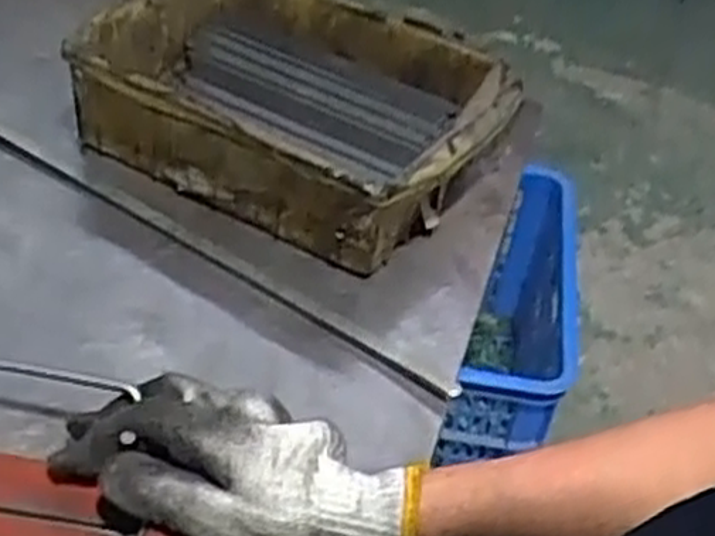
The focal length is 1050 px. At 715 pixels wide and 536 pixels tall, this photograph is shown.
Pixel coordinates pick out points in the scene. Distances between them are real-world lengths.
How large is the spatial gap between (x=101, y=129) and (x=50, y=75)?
10.3 cm

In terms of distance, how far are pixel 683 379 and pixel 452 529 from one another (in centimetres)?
115.6

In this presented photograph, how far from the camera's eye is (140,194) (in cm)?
67.6

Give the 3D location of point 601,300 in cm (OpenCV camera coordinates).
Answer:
(37.7, 5.0, 162.0)

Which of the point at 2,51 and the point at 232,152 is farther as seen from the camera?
the point at 2,51

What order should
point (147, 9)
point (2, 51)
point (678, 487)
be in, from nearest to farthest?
point (678, 487)
point (147, 9)
point (2, 51)

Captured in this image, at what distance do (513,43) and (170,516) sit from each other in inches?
65.81

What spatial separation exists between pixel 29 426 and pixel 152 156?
20.4cm

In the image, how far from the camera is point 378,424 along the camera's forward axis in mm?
571

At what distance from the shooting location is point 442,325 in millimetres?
631

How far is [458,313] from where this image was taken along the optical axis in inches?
25.17

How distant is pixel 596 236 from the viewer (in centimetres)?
170.0

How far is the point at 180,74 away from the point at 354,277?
0.223 meters

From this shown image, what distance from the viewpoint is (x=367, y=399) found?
58.1 cm

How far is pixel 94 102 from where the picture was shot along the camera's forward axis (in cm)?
67.2

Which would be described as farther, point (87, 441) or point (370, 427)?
point (370, 427)

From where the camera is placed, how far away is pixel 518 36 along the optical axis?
2021 mm

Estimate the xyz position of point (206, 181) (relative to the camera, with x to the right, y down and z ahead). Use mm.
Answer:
(-94, -54, 661)

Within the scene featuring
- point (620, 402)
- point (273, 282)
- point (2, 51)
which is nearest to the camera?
point (273, 282)

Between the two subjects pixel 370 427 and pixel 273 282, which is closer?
pixel 370 427

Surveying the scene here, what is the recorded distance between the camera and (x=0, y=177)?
2.250 feet

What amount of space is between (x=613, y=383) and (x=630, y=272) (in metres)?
0.257

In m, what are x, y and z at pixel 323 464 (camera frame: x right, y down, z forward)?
(-0.016, 0.091, 0.485)
